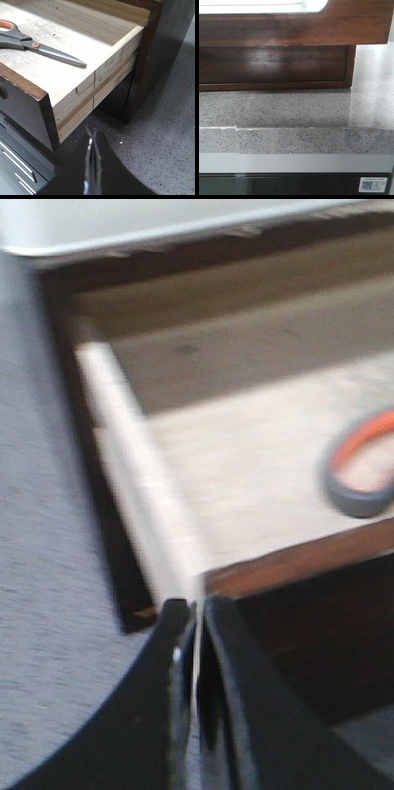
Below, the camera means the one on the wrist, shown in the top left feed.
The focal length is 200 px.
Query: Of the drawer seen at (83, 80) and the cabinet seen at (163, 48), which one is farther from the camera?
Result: The cabinet
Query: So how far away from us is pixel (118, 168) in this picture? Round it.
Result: 8 centimeters
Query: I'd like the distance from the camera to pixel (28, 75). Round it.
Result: 25 centimeters
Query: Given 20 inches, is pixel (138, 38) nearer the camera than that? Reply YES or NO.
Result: YES
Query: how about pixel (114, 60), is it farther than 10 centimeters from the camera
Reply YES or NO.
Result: YES
